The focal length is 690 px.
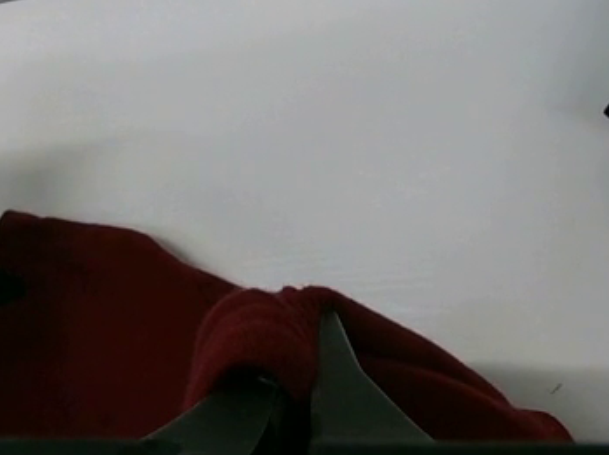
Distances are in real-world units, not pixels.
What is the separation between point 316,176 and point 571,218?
156 millimetres

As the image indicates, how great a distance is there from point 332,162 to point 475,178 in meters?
0.09

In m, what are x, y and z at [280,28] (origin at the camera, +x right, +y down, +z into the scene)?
(-0.017, -0.139, 0.482)

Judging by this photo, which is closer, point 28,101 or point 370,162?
point 370,162

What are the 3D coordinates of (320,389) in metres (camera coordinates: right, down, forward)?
(0.002, 0.023, 0.099)

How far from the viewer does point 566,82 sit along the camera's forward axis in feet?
1.31

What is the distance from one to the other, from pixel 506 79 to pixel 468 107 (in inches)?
1.13

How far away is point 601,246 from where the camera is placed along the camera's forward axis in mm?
364

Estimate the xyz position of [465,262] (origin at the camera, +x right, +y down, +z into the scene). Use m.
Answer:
(0.091, 0.020, 0.386)

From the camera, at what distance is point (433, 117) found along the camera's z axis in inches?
16.58

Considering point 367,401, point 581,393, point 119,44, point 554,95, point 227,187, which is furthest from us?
point 119,44

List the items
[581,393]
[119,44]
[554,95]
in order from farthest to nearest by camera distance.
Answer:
[119,44]
[554,95]
[581,393]

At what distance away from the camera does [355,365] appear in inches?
4.35

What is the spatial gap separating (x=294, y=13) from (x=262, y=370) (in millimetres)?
414

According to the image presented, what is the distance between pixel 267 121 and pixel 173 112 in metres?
0.07

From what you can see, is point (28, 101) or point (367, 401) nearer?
point (367, 401)

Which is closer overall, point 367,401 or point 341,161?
point 367,401

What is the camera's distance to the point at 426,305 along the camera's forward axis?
38.5 cm

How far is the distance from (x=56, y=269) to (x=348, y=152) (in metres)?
0.21

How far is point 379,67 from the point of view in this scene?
446 mm

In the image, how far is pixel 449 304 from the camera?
15.01 inches

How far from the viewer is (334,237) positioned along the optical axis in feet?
1.37

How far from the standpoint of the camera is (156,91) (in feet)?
1.64
